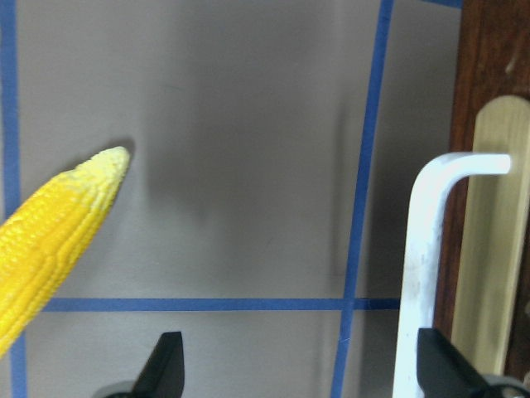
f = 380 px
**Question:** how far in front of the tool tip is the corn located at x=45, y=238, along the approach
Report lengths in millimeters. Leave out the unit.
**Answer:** 62

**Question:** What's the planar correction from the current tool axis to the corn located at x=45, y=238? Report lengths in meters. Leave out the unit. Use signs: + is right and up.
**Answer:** -0.140, 0.029

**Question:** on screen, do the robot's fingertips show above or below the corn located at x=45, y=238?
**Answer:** below

